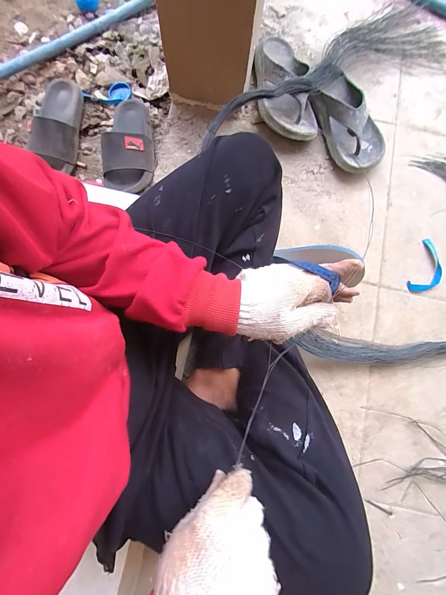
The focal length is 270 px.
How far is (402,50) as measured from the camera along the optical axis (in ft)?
2.219

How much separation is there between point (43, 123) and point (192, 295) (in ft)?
2.016

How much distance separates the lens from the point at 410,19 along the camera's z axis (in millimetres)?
693

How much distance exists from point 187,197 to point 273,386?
0.287 meters

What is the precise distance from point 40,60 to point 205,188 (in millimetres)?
702

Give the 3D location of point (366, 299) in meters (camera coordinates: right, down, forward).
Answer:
(0.290, 0.004, 0.553)

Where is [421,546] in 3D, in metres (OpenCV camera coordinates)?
(0.337, 0.422, 0.464)

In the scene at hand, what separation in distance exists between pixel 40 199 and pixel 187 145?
51.3 cm

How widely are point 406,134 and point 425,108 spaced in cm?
9.7

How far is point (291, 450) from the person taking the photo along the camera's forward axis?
32.8 cm

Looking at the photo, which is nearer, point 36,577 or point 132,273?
point 36,577

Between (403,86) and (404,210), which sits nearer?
(404,210)

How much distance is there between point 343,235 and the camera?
23.14 inches

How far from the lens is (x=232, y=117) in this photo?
2.063ft

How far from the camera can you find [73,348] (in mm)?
197

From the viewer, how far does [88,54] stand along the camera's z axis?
701mm

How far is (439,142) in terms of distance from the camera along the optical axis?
2.065 feet

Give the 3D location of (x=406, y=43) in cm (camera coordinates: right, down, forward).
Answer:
(45.6, -63.3, 67.9)

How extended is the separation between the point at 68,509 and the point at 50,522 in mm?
13

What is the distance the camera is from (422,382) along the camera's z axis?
524 millimetres

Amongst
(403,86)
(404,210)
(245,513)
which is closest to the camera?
(245,513)

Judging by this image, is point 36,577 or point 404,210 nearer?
point 36,577

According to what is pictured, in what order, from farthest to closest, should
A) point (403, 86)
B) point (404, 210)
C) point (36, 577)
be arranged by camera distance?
point (403, 86)
point (404, 210)
point (36, 577)
